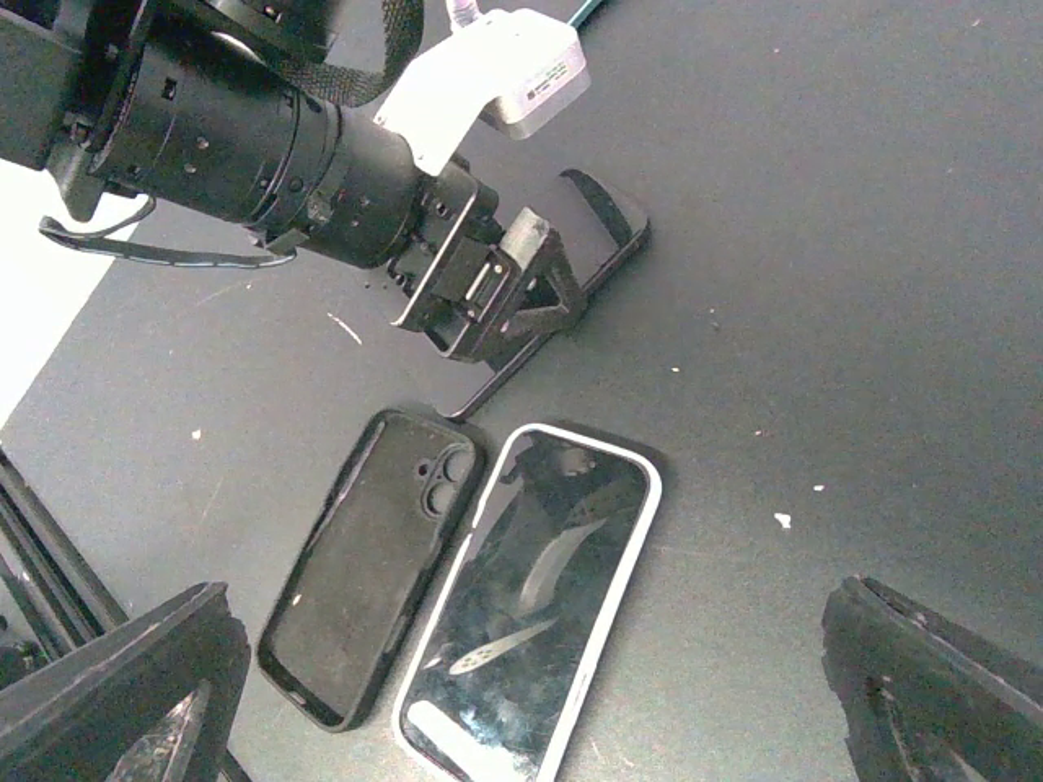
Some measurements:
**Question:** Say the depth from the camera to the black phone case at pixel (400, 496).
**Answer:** 33.2 cm.

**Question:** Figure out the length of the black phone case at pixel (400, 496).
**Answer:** 15.5 cm.

